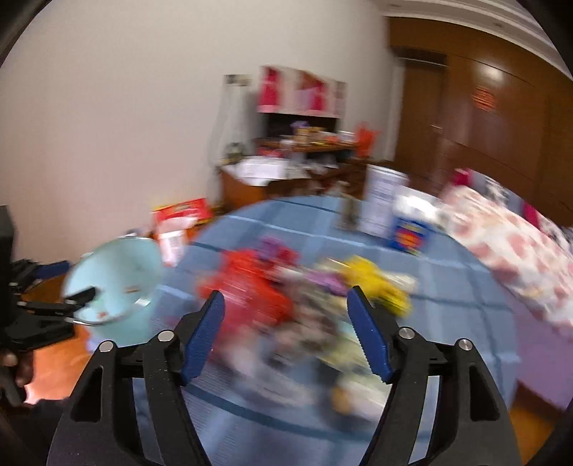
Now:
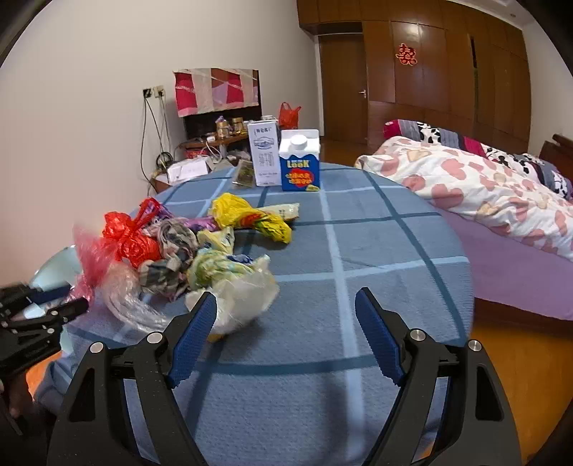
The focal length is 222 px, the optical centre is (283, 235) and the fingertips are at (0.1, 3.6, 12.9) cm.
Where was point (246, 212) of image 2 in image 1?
[379, 284]
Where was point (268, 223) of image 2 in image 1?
[393, 297]
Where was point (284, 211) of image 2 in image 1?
[402, 283]
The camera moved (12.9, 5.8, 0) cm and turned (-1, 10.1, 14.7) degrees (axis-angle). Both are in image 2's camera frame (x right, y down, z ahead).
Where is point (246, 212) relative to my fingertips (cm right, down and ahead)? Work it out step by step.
Same point in image 1: (379, 284)
Lens distortion: too large to triangulate
Depth ≈ 26.2 cm
Right of the camera = (x - centre x) · depth / focal length = (246 - 283) · 26.2 / 222 = -4.4 cm
Down from the camera = (y - centre y) · depth / focal length = (212 - 235) · 26.2 / 222 = -2.7 cm
From the fingertips = (right, down, depth) - fingertips = (-4.4, -2.7, 26.2) - (0.1, 3.6, 12.9) = (-4.5, -6.3, 13.3) cm
Between the fingers? no
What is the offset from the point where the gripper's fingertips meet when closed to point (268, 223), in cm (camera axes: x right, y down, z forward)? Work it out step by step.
Same point in image 1: (393, 297)
Lens distortion: too large to triangulate
Depth ≈ 27.6 cm
Right of the camera = (x - centre x) · depth / focal length = (268 - 283) · 27.6 / 222 = -1.9 cm
Down from the camera = (y - centre y) · depth / focal length = (223 - 235) · 27.6 / 222 = -1.5 cm
From the fingertips = (right, down, depth) - fingertips = (-1.9, -1.5, 27.6) - (0.1, 3.6, 12.9) = (-2.0, -5.1, 14.7) cm
Between the fingers? no
